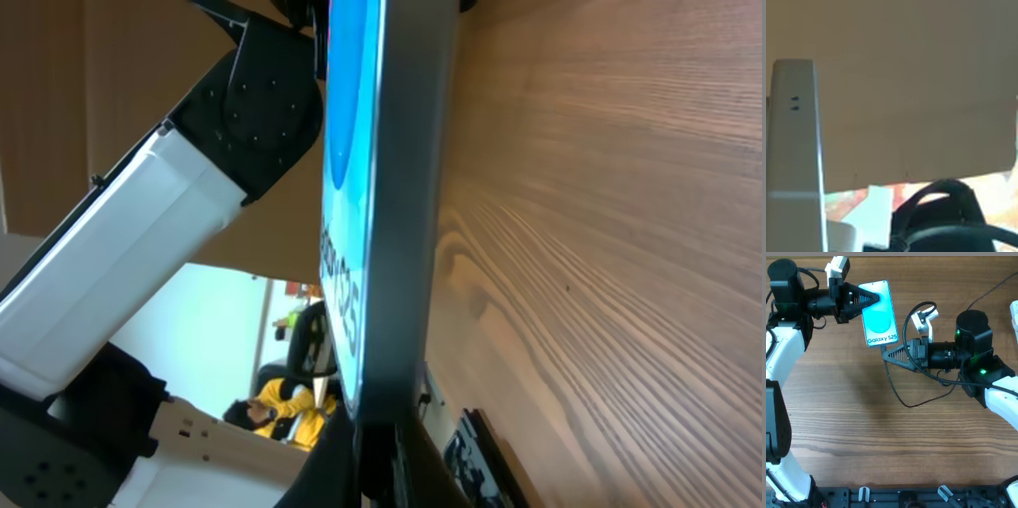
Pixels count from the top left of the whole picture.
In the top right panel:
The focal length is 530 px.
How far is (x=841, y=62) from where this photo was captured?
936 mm

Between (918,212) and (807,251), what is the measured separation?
8.98 inches

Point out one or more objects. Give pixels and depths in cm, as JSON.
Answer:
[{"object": "phone", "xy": [789, 228], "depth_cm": 7.8}]

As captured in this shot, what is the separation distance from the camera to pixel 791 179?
0.087 meters

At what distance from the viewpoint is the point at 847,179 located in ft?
3.372

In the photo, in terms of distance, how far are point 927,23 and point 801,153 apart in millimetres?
869

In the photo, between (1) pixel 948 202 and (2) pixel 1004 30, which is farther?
(2) pixel 1004 30

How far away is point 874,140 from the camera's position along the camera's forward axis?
3.303 ft

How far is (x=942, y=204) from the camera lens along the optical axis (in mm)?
301

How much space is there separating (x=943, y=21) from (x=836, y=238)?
0.794m

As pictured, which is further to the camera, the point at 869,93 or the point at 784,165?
the point at 869,93

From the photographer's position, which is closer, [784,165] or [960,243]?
[784,165]

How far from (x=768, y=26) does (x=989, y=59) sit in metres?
0.397

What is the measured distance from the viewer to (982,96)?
3.342ft

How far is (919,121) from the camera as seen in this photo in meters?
1.011

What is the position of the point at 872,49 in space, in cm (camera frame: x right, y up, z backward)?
(-3.8, 13.4, -93.8)

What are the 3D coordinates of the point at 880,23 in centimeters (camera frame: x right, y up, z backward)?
(-2.3, 17.6, -92.3)

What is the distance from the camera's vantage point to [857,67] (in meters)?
0.946
